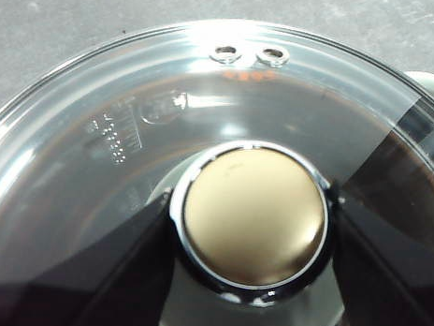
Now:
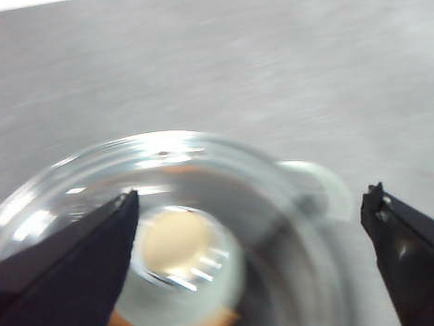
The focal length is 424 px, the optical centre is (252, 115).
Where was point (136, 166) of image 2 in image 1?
[183, 69]
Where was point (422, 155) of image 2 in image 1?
out of view
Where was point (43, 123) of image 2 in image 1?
[77, 9]
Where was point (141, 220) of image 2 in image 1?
[189, 165]
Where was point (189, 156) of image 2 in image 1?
[265, 58]
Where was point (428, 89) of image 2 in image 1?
out of view
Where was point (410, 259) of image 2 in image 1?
on the gripper
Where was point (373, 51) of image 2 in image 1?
out of view
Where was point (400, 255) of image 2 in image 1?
on the gripper
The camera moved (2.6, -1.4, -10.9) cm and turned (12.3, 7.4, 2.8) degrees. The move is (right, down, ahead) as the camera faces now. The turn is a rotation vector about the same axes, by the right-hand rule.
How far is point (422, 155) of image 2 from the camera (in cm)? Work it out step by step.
Match in image 1: out of view, so can't triangulate
Depth by eye ≈ 55.6 cm
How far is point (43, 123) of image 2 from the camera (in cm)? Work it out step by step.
Match in image 1: (77, 9)
Lens distortion: small
With the camera's turn undone = (77, 9) rotated by (-12.3, -7.4, -2.8) degrees = (12, 109)
Shift in x = 12 - 43 = -31 px
Pixels from centre = 12 - 252 = -240 px
Depth = (focal length * move right - pixels from centre * move ahead) / shift = (424 * 2.6 - (-240) * (-10.9)) / (-31) = (1102.4 - 2616) / (-31) = -1513.6 / (-31) = 48.8 cm
